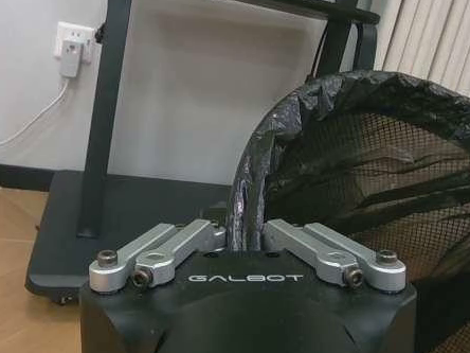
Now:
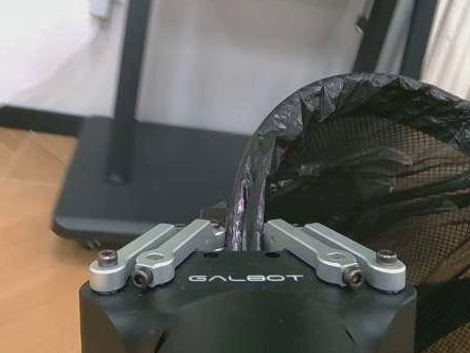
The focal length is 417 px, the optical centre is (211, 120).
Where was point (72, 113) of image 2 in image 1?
[40, 168]
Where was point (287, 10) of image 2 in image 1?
[244, 68]
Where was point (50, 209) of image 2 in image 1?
[22, 266]
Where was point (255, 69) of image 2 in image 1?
[216, 122]
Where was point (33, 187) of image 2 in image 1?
[3, 244]
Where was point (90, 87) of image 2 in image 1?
[59, 142]
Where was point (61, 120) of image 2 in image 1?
[30, 175]
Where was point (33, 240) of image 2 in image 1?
[5, 298]
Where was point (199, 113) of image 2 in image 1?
[164, 165]
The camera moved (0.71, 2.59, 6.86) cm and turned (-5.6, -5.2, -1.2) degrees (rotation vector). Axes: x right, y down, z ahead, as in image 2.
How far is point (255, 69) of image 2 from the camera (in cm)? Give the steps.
Match in image 1: (216, 122)
Lens distortion: small
Without the rotation = (216, 122) rotated by (5.6, 5.2, 1.2) degrees = (255, 82)
Disparity in y = 82 - 69 = 13 px
Pixels from centre = 82 - 120 = -38 px
Depth = (focal length * move down - pixels from centre * move ahead) / disparity = (417 * 2.59 - (-38) * 6.86) / 13 = (1080.03 - (-260.68)) / 13 = 1340.71 / 13 = 103.1 cm
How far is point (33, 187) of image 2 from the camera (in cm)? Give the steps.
Match in image 1: (3, 244)
Lens distortion: small
Without the rotation = (3, 244) rotated by (5.6, 5.2, 1.2) degrees = (50, 193)
Disparity in x = 50 - 33 = 17 px
Pixels from centre = 50 - 211 = -161 px
Depth = (focal length * move right - pixels from centre * move ahead) / disparity = (417 * 0.71 - (-161) * 6.86) / 17 = (296.07 - (-1104.46)) / 17 = 1400.53 / 17 = 82.4 cm
